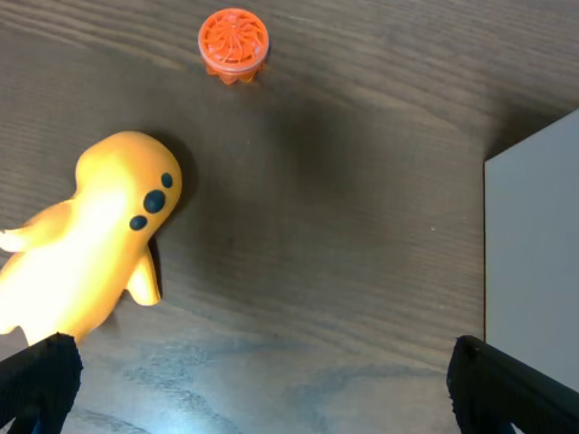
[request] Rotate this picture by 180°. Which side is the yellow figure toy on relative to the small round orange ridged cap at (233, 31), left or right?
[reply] right
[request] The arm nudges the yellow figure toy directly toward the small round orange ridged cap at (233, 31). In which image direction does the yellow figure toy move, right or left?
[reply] right
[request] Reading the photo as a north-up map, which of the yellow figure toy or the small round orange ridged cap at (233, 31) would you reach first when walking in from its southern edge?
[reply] the yellow figure toy
